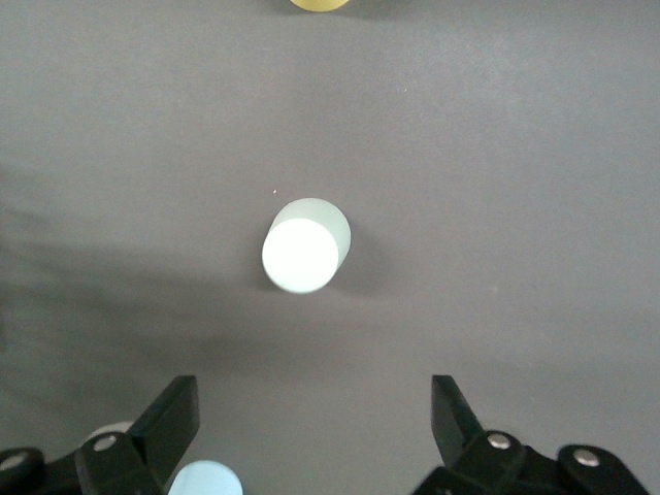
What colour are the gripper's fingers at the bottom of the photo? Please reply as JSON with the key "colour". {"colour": "black"}
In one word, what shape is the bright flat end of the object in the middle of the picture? Round
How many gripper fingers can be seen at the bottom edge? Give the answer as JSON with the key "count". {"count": 2}
Distance from camera to the spot at x=304, y=248: does it exceed 200 millimetres? Reply YES or NO. YES
